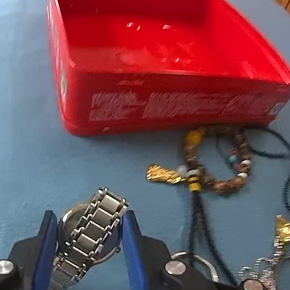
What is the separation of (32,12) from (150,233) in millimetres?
314

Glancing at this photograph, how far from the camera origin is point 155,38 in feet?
1.109

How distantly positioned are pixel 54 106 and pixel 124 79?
8.2 cm

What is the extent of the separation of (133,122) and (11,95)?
113 mm

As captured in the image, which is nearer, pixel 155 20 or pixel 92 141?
pixel 92 141

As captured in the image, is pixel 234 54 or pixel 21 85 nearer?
pixel 21 85

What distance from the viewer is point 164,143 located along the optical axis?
232mm

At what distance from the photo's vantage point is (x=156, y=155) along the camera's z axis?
0.733ft

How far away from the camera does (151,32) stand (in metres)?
0.346

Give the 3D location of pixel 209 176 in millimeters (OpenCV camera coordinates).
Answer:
(56, 27, 223)

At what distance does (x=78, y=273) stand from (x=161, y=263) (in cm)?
4.8

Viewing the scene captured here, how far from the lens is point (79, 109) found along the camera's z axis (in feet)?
0.608

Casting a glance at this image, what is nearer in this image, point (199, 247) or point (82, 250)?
point (82, 250)

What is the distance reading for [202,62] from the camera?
33.4cm

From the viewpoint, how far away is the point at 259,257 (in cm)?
19.8

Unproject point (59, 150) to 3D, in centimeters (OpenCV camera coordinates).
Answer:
(-6.7, 0.4, 19.8)

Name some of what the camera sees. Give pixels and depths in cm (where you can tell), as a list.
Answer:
- brown bead bracelet (221, 157)
- silver ring (200, 260)
- red box (174, 106): 21.4 cm
- silver watch (88, 238): 10.6 cm
- round pendant (277, 271): 19.7 cm

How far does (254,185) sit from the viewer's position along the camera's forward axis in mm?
240
